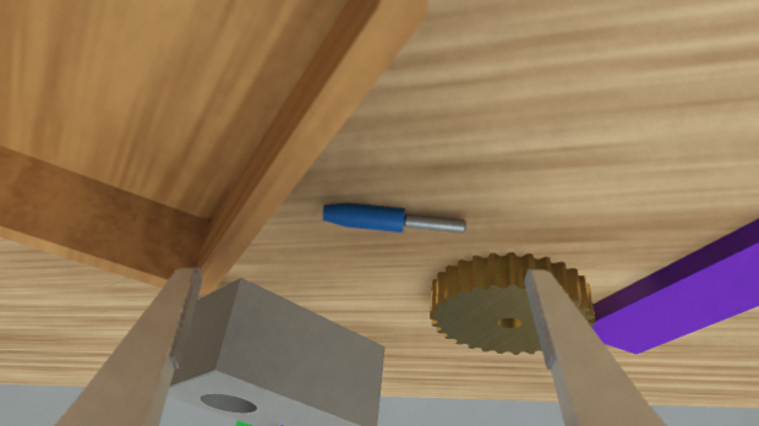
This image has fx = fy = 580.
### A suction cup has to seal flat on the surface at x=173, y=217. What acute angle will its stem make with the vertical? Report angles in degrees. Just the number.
90

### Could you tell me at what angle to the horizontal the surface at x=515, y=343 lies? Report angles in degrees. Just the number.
0

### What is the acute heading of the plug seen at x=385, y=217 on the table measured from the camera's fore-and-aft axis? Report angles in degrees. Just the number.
87

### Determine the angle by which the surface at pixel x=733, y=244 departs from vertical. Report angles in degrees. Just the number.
0

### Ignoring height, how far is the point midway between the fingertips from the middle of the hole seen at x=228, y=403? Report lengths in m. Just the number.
0.123

